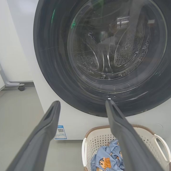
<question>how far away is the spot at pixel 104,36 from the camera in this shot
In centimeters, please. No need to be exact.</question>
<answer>36</answer>
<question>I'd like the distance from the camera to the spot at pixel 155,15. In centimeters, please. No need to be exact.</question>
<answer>31</answer>
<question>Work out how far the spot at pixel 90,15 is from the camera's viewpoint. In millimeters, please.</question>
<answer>321</answer>
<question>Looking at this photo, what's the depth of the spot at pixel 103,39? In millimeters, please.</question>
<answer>364</answer>
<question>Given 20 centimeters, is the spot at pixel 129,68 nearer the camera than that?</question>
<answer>No.</answer>
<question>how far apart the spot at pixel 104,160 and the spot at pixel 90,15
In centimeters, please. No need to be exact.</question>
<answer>50</answer>
